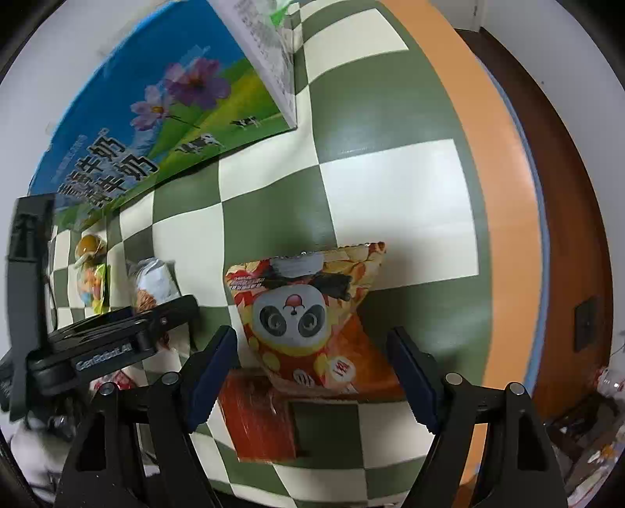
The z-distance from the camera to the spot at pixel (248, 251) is 15.3 cm.
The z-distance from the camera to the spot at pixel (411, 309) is 12.3 cm.
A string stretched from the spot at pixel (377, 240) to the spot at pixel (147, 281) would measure 17.2 cm.
